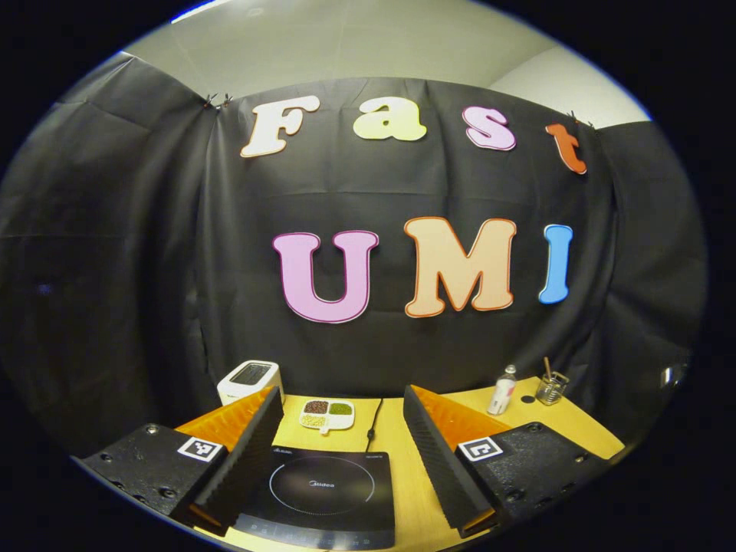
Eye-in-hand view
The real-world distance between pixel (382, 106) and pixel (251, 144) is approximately 0.454 m.
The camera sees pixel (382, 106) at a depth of 0.619 m.
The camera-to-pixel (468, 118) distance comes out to 0.613 m.
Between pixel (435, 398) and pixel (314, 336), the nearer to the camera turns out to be pixel (435, 398).
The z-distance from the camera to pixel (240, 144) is 0.642 m.
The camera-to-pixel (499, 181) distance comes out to 0.626 m.
